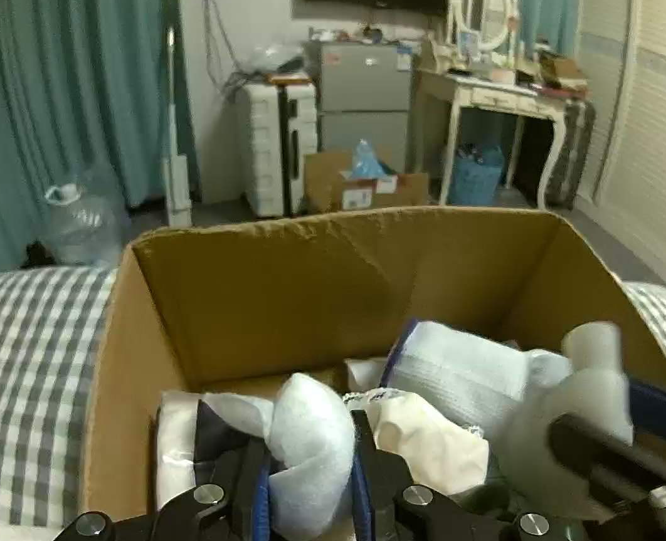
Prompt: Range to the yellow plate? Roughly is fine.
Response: not found

Prompt: Tell me the distance from the camera to pixel (515, 237). Roughly is fine.
Response: 19 centimeters

Prompt: Could you check if the white suitcase is closer to the camera than 72 centimeters? (Y/N)
Response: N

Prompt: Does pixel (250, 122) lie farther from the camera than the open cardboard box at (262, 285)? (Y/N)
Response: Y

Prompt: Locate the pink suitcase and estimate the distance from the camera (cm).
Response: not in this picture

Prompt: Where in the image do you see a dressing table, and how far from the camera (in cm)?
Response: (500, 97), 159 centimeters

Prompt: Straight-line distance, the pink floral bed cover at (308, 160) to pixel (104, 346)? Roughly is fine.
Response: not in frame

Prompt: nearer the camera? pixel (198, 528) or pixel (594, 219)
Response: pixel (198, 528)

